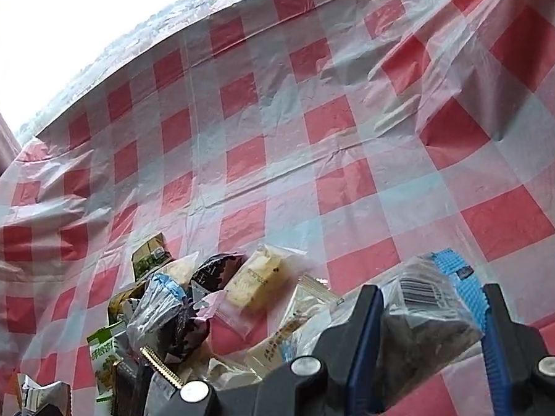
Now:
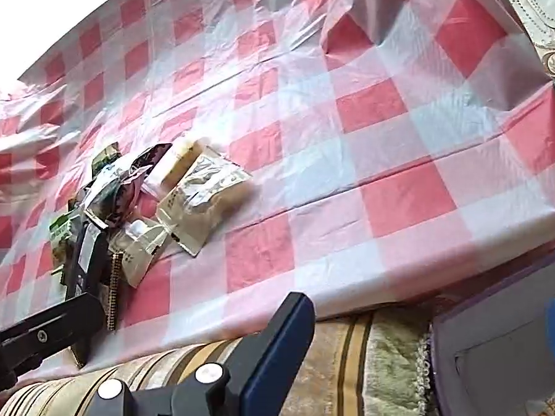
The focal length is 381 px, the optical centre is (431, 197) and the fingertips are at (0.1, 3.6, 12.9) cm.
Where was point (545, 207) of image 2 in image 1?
out of view
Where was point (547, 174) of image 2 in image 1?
out of view
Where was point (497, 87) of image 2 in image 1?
out of view
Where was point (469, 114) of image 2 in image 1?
out of view
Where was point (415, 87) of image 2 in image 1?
out of view
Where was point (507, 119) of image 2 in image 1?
out of view
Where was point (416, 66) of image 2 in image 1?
[553, 172]
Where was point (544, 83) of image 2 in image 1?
out of view
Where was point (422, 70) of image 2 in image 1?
out of view
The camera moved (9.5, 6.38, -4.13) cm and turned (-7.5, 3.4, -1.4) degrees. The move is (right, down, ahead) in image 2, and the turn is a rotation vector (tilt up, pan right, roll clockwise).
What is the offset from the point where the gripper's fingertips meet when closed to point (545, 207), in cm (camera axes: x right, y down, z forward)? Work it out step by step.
Same point in image 1: out of view, so can't triangulate
Estimated depth ≈ 23.5 cm
Right of the camera ≈ 7.2 cm
Down from the camera ≈ 0.7 cm
Offset = (right, down, depth) - fingertips = (7.2, 0.7, 23.5) - (0.1, 3.6, 12.9) = (7.1, -2.9, 10.6) cm
Between the fingers? no
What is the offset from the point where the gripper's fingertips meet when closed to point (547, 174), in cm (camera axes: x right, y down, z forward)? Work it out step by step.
Same point in image 1: out of view, so can't triangulate
Estimated depth ≈ 24.4 cm
Right of the camera ≈ 7.7 cm
Down from the camera ≈ -1.5 cm
Offset = (right, down, depth) - fingertips = (7.7, -1.5, 24.4) - (0.1, 3.6, 12.9) = (7.6, -5.1, 11.5) cm
Between the fingers? no
